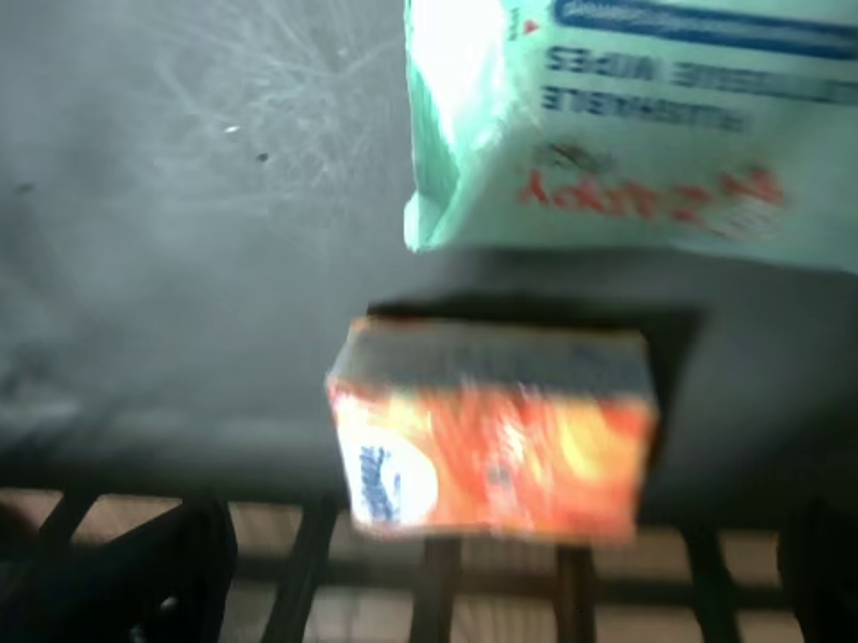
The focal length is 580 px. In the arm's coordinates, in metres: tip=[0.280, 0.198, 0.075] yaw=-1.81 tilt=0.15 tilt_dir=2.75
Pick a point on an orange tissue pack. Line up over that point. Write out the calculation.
Orange tissue pack: at (494, 417)
Going straight down, the gripper lands at: (501, 371)
Gap right in the image ~ -0.001 m
Gap up in the image ~ -0.008 m
Image right, in the arm's axes = (cos(yaw), sin(yaw)) = (cos(-1.81), sin(-1.81)) = (-0.237, -0.972)
Image up, in the arm's axes = (-sin(yaw), cos(yaw)) = (0.972, -0.237)
Move = gap right * image right + gap up * image up = -0.001 * (-0.237, -0.972) + (-0.008) * (0.972, -0.237) = (-0.008, 0.003) m
New position = tip + move = (0.280, 0.198) + (-0.008, 0.003) = (0.272, 0.201) m
Length of the move = sqrt((-0.008)**2 + 0.003**2) = 0.009 m
Lined up before the move (within 0.02 m)? 0.009 < 0.02, so yes
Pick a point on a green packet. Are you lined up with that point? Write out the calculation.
Green packet: at (812, 133)
Going straight down, the gripper lands at: (501, 371)
Gap right in the image ~ 0.050 m
Gap up in the image ~ 0.055 m
Image right, in the arm's axes = (cos(yaw), sin(yaw)) = (cos(-1.81), sin(-1.81)) = (-0.237, -0.972)
Image up, in the arm's axes = (-sin(yaw), cos(yaw)) = (0.972, -0.237)
Move = gap right * image right + gap up * image up = 0.050 * (-0.237, -0.972) + 0.055 * (0.972, -0.237) = (0.042, -0.062) m
New position = tip + move = (0.280, 0.198) + (0.042, -0.062) = (0.322, 0.136) m
Length of the move = sqrt(0.042**2 + (-0.062)**2) = 0.075 m
Lined up (within 0.02 m)? 0.075 >= 0.02, so no
